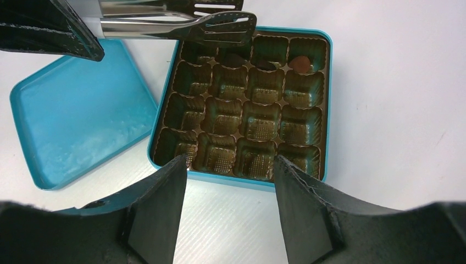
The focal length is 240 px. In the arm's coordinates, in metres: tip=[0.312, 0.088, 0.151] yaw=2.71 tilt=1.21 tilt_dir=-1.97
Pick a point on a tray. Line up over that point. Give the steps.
Tray: pixel (243, 114)
Spot straight below the gripper: (238, 178)
Gap right in the image: about 0.005 m
Gap up in the image: about 0.080 m
Image right, in the arm's axes = (cos(yaw), sin(yaw)) = (cos(2.71), sin(2.71)) = (-0.908, 0.418)
Image up, in the arm's axes = (-sin(yaw), cos(yaw)) = (-0.418, -0.908)
Move = gap right * image right + gap up * image up = 0.005 * (-0.908, 0.418) + 0.080 * (-0.418, -0.908) = (-0.038, -0.071) m
New position = tip + move = (0.312, 0.088) + (-0.038, -0.071) = (0.274, 0.017) m
Distance to move = sqrt((-0.038)^2 + (-0.071)^2) = 0.081 m
Lined up before the move (within 0.02 m)? 0.081 >= 0.02, so no
